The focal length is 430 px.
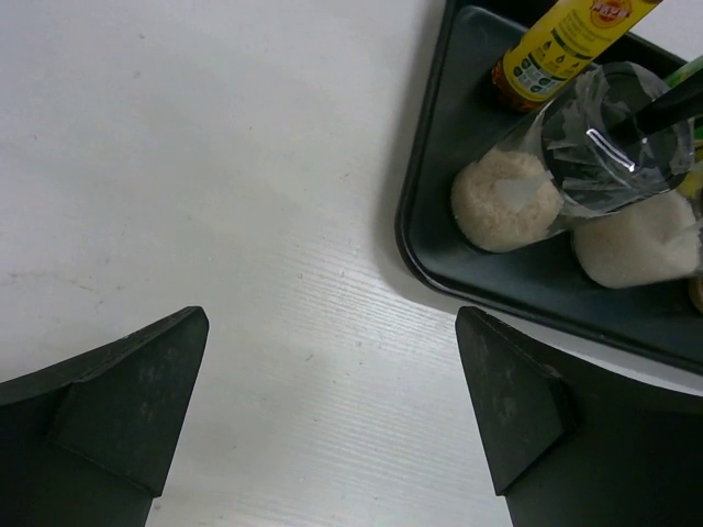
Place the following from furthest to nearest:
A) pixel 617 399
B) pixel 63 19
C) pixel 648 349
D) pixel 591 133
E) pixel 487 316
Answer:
pixel 648 349 → pixel 63 19 → pixel 591 133 → pixel 487 316 → pixel 617 399

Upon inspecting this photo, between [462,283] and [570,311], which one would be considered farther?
[570,311]

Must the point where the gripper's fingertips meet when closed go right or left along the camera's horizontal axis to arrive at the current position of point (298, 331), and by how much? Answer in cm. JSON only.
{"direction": "left", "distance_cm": 2.0}

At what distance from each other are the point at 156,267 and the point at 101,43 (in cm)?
13.1

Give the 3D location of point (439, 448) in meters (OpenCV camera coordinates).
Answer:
(0.056, 0.103, 0.246)

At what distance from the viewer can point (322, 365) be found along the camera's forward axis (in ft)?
0.773

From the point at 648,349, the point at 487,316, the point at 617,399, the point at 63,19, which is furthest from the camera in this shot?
the point at 648,349

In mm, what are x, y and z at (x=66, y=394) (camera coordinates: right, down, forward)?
(-51, 23, 78)

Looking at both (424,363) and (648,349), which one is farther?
(648,349)

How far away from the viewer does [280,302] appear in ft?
0.773

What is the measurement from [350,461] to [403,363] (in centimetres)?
6.1

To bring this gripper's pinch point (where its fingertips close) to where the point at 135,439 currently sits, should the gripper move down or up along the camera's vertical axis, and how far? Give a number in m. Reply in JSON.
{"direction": "down", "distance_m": 0.025}

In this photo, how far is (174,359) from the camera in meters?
0.124

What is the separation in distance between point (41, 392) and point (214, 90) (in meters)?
0.214

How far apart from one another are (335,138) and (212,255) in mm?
103

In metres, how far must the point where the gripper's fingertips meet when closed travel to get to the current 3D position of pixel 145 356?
0.062

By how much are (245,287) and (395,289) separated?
0.088 meters

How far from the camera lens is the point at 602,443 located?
65 millimetres

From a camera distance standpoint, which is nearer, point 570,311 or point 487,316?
point 487,316

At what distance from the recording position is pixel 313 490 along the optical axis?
223 millimetres

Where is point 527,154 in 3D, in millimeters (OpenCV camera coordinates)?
(89, -56, 206)

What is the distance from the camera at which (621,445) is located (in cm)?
6.1

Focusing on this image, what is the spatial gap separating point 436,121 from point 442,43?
4.7cm

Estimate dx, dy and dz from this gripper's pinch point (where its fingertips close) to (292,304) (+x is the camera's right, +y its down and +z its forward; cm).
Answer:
(-2.3, 0.3, 8.8)

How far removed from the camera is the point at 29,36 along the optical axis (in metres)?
0.226

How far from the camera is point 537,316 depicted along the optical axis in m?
0.256

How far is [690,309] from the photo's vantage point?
318 millimetres
